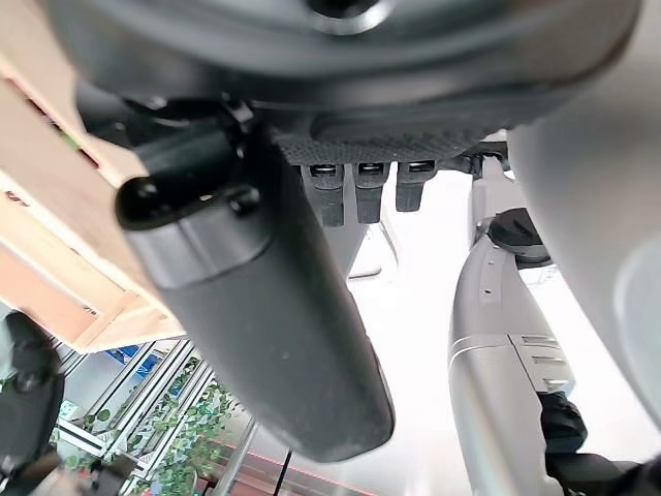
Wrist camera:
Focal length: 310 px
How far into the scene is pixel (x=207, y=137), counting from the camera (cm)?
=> About 6 cm.
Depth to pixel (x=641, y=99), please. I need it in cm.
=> About 15 cm.
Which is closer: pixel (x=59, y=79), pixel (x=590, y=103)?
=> Pixel (x=590, y=103).
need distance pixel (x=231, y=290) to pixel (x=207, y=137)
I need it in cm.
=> About 3 cm.
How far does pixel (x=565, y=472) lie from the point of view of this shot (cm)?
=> About 21 cm.
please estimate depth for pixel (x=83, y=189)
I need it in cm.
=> About 31 cm.
